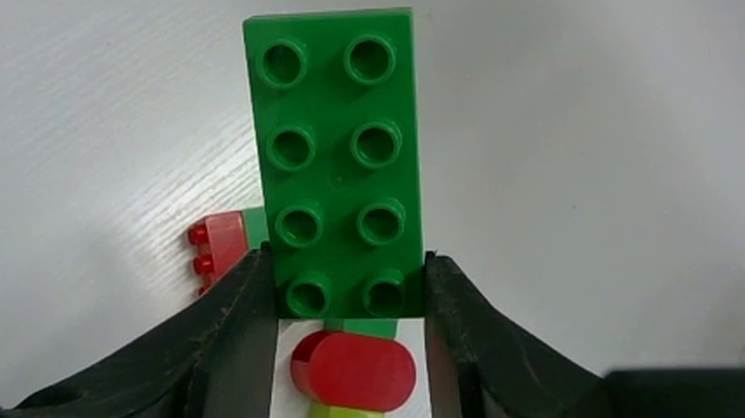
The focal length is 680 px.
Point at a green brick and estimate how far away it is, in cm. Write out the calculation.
Position in the image: (331, 77)
Edge pixels: (327, 15), (342, 317)
Apparent size = sqrt((342 - 327)^2 + (317 - 15)^2) = 302 px
True size ≈ 6.2 cm
Distance = focal length * true size / apparent size = 680 * 6.2 / 302 = 14.0 cm
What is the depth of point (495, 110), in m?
0.47
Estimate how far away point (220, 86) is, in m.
0.39
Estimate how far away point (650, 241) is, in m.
0.51
